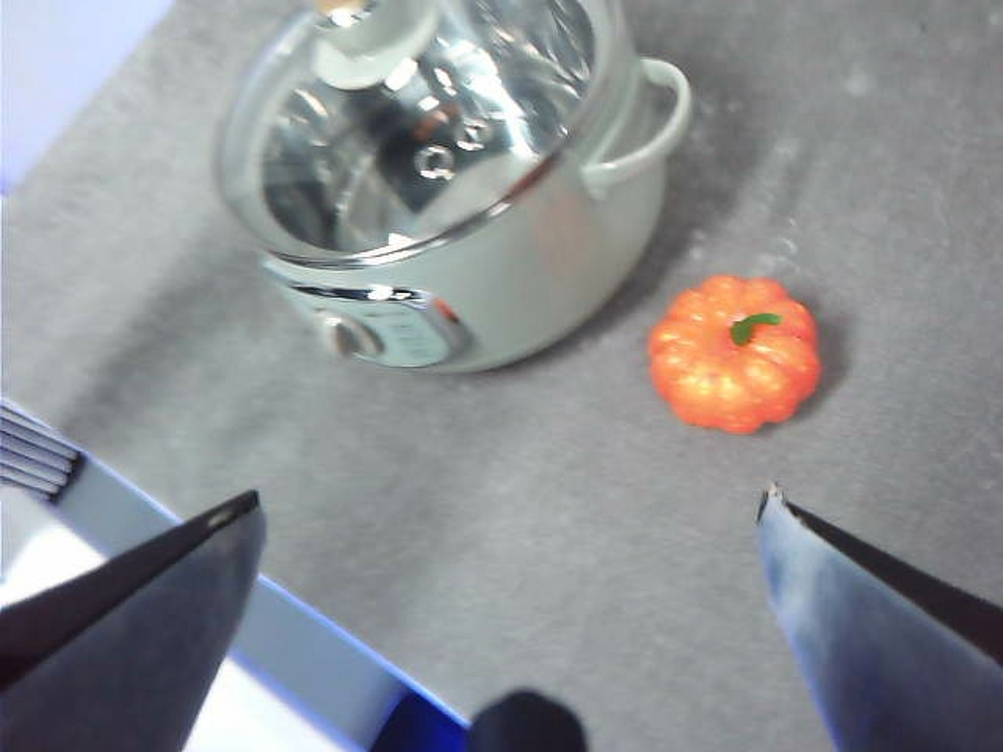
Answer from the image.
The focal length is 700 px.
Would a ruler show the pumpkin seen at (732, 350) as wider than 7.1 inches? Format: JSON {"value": false}
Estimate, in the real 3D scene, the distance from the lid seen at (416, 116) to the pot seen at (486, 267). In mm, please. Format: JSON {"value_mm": 198}
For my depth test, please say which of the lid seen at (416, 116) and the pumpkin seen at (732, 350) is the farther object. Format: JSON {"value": "lid"}
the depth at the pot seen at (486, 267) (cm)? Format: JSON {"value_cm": 33.9}
